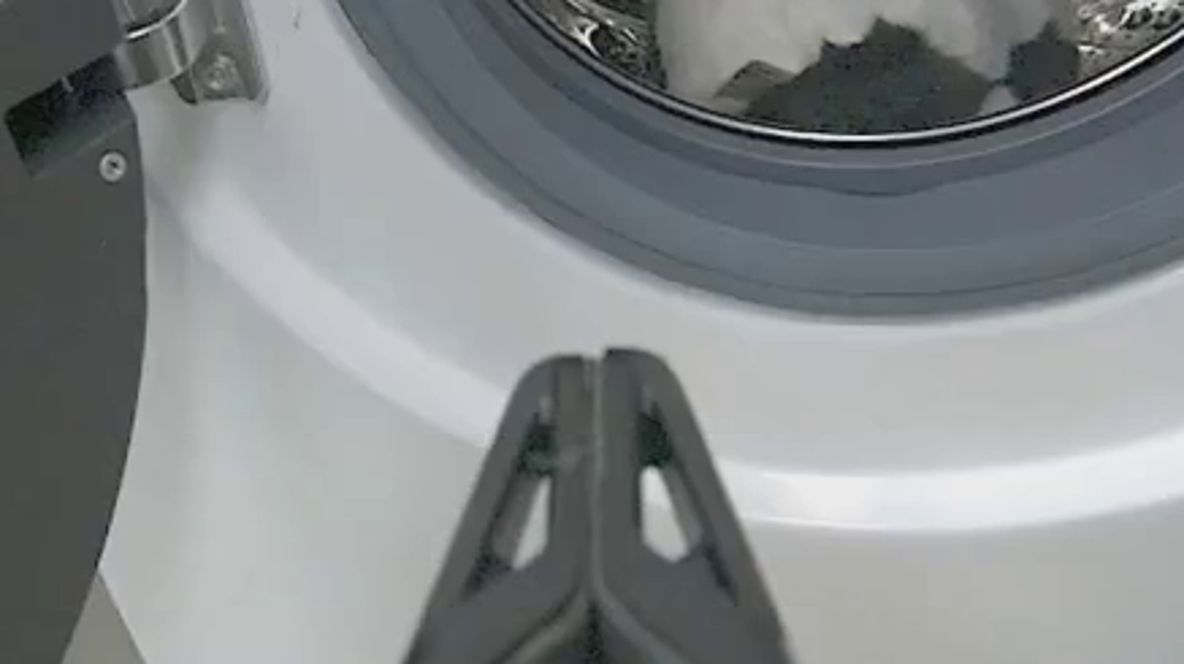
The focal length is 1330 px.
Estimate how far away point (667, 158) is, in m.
0.457
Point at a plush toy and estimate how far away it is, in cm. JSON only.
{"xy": [852, 23], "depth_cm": 52.0}
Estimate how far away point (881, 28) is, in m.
0.520
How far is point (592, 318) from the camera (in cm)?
44.4
